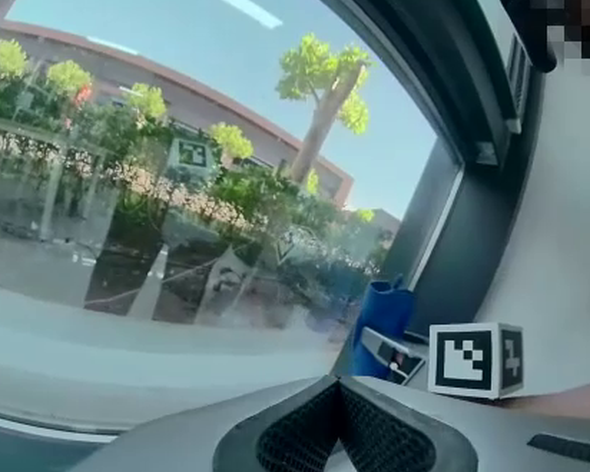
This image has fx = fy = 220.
what is distance of the spot at pixel (441,291) to the camera
[a] 24.7 inches
[b] 13.3 inches
b
How long would a straight line from the blue cloth at (383,326) to the spot at pixel (441,291) be?
[a] 15.0 inches
[b] 22.0 inches
[c] 10.3 inches
[d] 7.0 inches
d
What is the true 3D distance from the spot at pixel (388,429) to the spot at pixel (297,444)?
[a] 0.3 inches
[b] 0.7 inches
[c] 3.0 inches
[d] 1.4 inches
d
Which of these two is further from the camera: the blue cloth at (383,326), the spot at pixel (388,429)?
[a] the spot at pixel (388,429)
[b] the blue cloth at (383,326)
b
